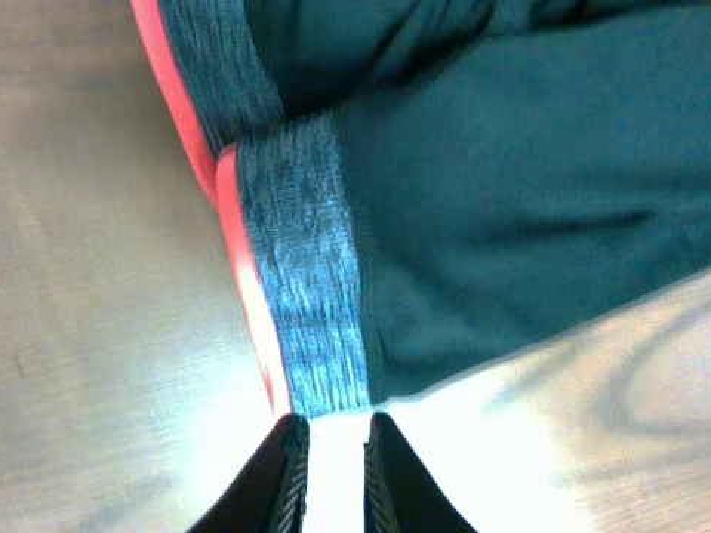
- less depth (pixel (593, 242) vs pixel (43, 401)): Pixel (43, 401)
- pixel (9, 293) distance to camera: 0.205 m
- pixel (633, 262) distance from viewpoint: 0.257 m
